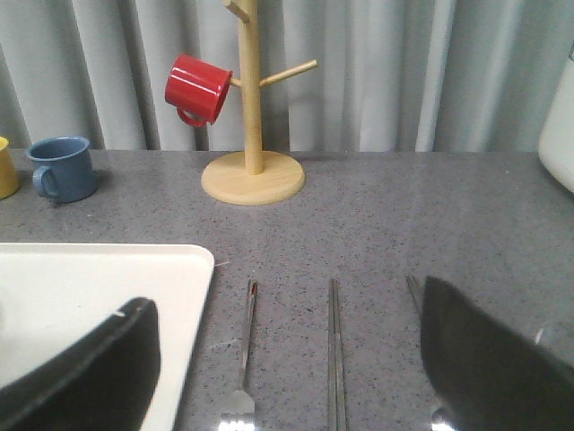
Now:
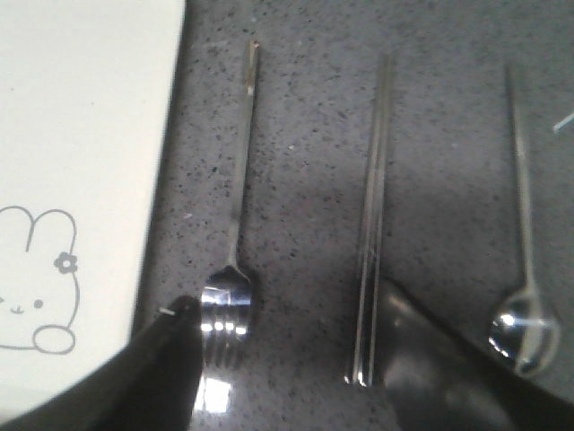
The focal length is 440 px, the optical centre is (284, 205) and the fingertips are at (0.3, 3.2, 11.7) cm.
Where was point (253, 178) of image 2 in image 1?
[254, 348]
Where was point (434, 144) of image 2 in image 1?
[370, 320]
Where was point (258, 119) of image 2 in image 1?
[256, 317]
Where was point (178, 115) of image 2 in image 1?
[206, 319]
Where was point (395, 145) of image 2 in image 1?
[345, 323]
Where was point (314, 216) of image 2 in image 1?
[296, 366]
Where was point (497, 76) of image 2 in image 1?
[402, 284]
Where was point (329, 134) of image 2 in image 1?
[302, 320]
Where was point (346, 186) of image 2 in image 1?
[316, 347]
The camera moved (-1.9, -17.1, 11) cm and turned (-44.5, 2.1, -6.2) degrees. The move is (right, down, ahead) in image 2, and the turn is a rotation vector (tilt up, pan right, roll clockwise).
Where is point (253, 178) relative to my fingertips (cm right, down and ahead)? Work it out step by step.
In image 1: (254, 348)
Lens distortion: small
Corrected for the turn = (254, 348) rotated by (44.5, -2.1, 6.2) degrees = (238, -19)
Disparity in y = -19 − 178 = -197 px
Pixels from centre = -19 − 205 = -224 px
Depth = (focal length × move down − pixels from centre × move ahead) ÷ disparity = (440 × (-17.1) − (-224) × 11) ÷ (-197) = (-7524 − (-2464)) ÷ (-197) = -5060 ÷ (-197) = 25.7 cm
Right of the camera = (x − centre x) × depth ÷ focal length = (253 − 284) × 25.7 ÷ 440 = -1.8 cm
Down from the camera = (y − centre y) × depth ÷ focal length = (178 − 205) × 25.7 ÷ 440 = -1.6 cm
Offset = (right, down, depth) − fingertips = (-1.8, -1.6, 25.7) − (0.3, 3.2, 11.7) = (-2.1, -4.8, 14.0) cm
Is that point where the fingertips would close? no
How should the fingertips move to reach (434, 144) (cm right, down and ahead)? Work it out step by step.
In image 1: (370, 320)
Lens distortion: small
Corrected for the turn = (370, 320) rotated by (44.5, -2.1, 6.2) degrees = (367, -37)
Disparity in y = -37 − 144 = -181 px
Pixels from centre = -37 − 205 = -242 px
Depth = (focal length × move down − pixels from centre × move ahead) ÷ disparity = (440 × (-17.1) − (-242) × 11) ÷ (-181) = (-7524 − (-2662)) ÷ (-181) = -4862 ÷ (-181) = 26.9 cm
Right of the camera = (x − centre x) × depth ÷ focal length = (434 − 284) × 26.9 ÷ 440 = 9.2 cm
Down from the camera = (y − centre y) × depth ÷ focal length = (144 − 205) × 26.9 ÷ 440 = -3.7 cm
Offset = (right, down, depth) − fingertips = (9.2, -3.7, 26.9) − (0.3, 3.2, 11.7) = (8.9, -6.9, 15.2) cm
Is that point where the fingertips would close? no
